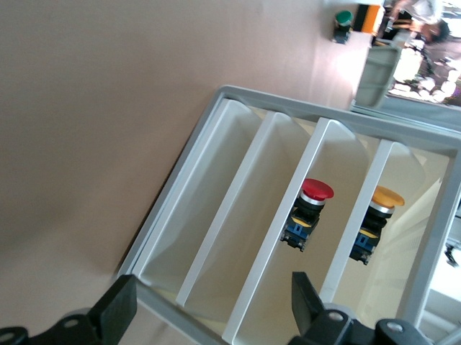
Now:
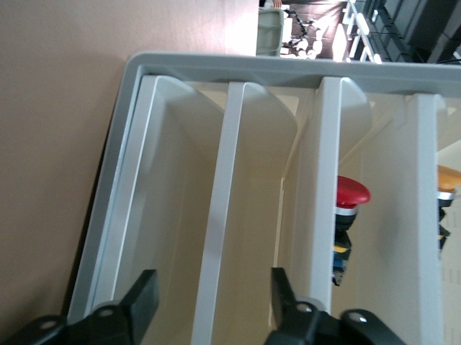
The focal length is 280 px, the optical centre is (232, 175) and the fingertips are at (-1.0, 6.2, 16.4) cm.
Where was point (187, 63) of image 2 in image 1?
[249, 95]
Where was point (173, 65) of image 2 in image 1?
[241, 95]
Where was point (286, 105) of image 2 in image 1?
[306, 130]
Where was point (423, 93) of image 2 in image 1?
[387, 140]
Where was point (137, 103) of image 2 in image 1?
[214, 114]
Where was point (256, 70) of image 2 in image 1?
[285, 105]
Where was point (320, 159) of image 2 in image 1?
[299, 164]
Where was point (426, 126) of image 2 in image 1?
[379, 160]
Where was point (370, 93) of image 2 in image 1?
[356, 133]
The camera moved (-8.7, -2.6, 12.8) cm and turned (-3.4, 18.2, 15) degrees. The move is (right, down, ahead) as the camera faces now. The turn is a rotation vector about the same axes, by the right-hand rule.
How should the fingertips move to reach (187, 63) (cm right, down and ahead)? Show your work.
Match in image 1: (249, 95)
Lens distortion: small
Corrected for the turn = (249, 95) rotated by (3.4, -18.2, -15) degrees = (133, 83)
Shift in x = 133 - 187 = -54 px
Pixels from centre = 133 - 232 = -99 px
Depth = (focal length × move right - pixels from centre × move ahead) / shift = (280 × (-8.7) - (-99) × 12.8) / (-54) = (-2436 - (-1267.2)) / (-54) = -1168.8 / (-54) = 21.6 cm
Right of the camera = (x - centre x) × depth / focal length = (187 - 232) × 21.6 / 280 = -3.5 cm
Down from the camera = (y - centre y) × depth / focal length = (63 - 175) × 21.6 / 280 = -8.6 cm
Offset = (right, down, depth) - fingertips = (-3.5, -8.6, 21.6) - (-1.0, 6.2, 16.4) = (-2.5, -14.8, 5.2) cm
If I closed now, would that point be between the fingertips? no
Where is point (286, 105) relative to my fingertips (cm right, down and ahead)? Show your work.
Match in image 1: (306, 130)
Lens distortion: small
Corrected for the turn = (306, 130) rotated by (3.4, -18.2, -15) degrees = (201, 108)
Shift in x = 201 - 286 = -85 px
Pixels from centre = 201 - 232 = -31 px
Depth = (focal length × move right - pixels from centre × move ahead) / shift = (280 × (-8.7) - (-31) × 12.8) / (-85) = (-2436 - (-396.8)) / (-85) = -2039.2 / (-85) = 24.0 cm
Right of the camera = (x - centre x) × depth / focal length = (286 - 232) × 24.0 / 280 = 4.6 cm
Down from the camera = (y - centre y) × depth / focal length = (105 - 175) × 24.0 / 280 = -6.0 cm
Offset = (right, down, depth) - fingertips = (4.6, -6.0, 24.0) - (-1.0, 6.2, 16.4) = (5.6, -12.2, 7.6) cm
If I closed now, would that point be between the fingertips? no
